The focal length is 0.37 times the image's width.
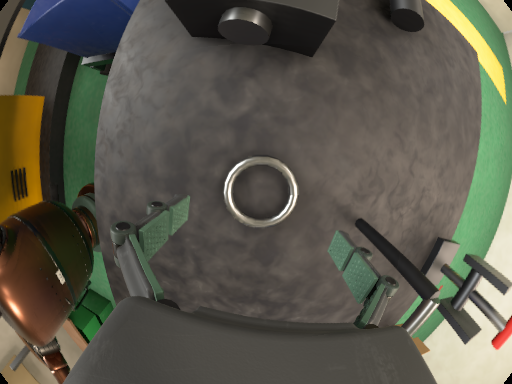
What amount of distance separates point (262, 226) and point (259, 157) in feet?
0.346

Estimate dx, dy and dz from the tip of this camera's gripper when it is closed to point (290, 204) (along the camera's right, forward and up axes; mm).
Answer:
(45, 111, 12)

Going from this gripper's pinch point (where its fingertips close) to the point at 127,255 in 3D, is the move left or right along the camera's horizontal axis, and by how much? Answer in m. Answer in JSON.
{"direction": "left", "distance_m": 0.070}

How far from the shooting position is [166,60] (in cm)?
23.6

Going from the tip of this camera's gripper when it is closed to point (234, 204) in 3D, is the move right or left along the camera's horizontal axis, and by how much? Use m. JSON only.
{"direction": "left", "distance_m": 0.039}

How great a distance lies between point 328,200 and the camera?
29.1 centimetres

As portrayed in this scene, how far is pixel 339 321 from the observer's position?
0.375 meters

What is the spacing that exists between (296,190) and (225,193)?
0.344 feet

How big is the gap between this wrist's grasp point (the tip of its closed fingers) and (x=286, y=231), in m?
0.151

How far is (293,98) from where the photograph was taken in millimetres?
252

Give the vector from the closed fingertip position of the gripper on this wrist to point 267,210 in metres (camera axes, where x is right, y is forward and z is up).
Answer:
(0.012, 0.131, 0.002)

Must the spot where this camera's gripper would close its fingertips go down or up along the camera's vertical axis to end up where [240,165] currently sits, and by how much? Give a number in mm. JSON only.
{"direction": "up", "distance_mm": 69}

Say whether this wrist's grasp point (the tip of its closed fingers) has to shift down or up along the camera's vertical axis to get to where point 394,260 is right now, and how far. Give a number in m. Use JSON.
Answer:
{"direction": "down", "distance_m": 0.054}

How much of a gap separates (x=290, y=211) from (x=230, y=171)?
108mm

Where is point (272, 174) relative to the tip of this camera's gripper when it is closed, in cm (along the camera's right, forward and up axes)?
(1.9, 11.6, 5.7)

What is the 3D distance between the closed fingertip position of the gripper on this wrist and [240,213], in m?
0.123

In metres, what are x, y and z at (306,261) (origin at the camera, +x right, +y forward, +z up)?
(0.093, 0.322, -0.128)

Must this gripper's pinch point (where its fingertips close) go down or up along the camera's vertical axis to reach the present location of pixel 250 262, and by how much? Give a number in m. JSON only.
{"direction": "down", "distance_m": 0.097}

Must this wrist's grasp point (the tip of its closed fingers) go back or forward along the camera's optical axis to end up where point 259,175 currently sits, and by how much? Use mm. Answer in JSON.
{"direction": "forward", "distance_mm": 117}

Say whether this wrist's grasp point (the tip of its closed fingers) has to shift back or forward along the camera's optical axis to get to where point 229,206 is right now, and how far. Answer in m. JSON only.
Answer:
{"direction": "forward", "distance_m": 0.114}
